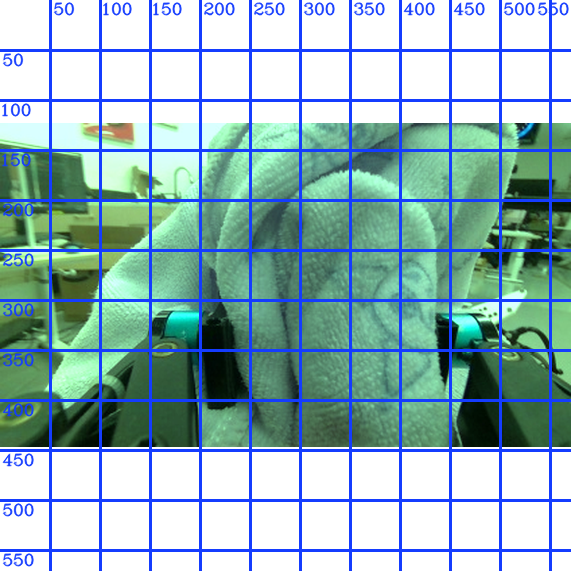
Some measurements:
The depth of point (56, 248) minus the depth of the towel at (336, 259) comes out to 1344 mm.
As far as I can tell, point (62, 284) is 2008 mm from the camera.
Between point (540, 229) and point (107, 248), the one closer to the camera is point (107, 248).
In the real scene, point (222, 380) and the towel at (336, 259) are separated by 45 mm, point to point.
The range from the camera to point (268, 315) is 76 mm.
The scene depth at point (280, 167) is 67 mm.
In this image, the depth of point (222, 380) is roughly 79 mm.
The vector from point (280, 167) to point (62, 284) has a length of 2481 mm.
